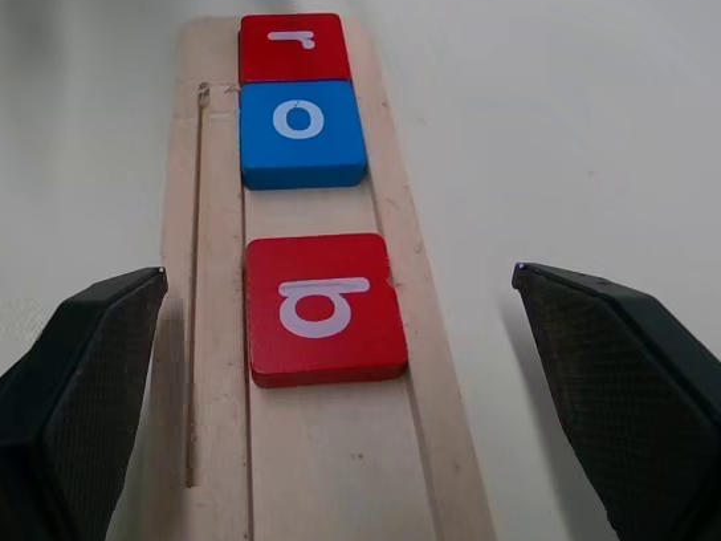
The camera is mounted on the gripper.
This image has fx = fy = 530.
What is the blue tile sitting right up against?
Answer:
It is right next to a red tile marked with a white letter.
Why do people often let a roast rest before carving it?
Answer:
Resting helps the meat hold on to more of its juices when it's cut.
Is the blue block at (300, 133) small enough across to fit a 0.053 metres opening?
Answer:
yes
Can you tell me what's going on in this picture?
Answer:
Two black gripper fingers are on either side of a pale wooden holder with two red letter tiles and one blue one, on a whitish surface.
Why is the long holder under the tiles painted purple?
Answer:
It isn't purple; it looks like plain, pale wood.
